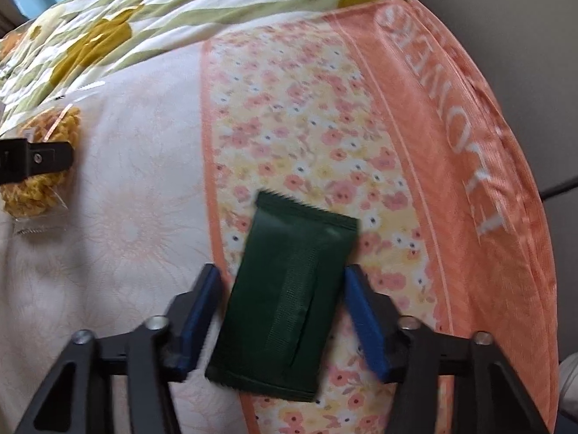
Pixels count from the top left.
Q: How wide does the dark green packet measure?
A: about 1.8 inches
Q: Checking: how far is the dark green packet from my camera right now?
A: about 4.2 inches
